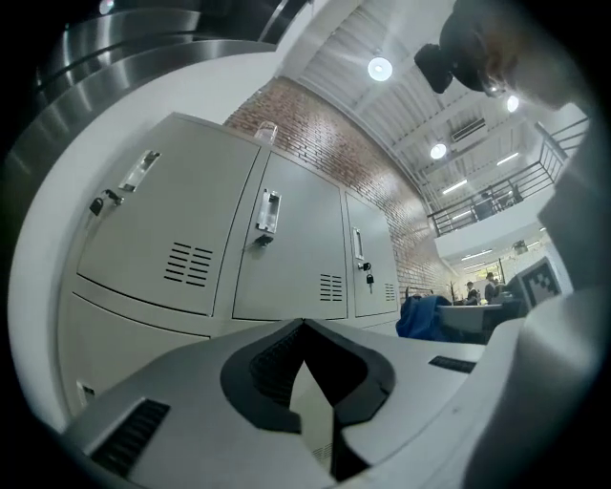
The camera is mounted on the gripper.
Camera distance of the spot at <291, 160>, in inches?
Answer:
approx. 15.5 in
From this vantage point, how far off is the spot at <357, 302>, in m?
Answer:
approx. 0.360 m
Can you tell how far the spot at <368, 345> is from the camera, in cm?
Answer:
approx. 6.4 cm
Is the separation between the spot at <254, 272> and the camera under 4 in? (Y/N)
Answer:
N
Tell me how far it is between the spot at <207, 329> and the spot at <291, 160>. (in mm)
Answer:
approx. 450 mm
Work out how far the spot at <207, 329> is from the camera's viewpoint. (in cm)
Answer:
approx. 17.5 cm
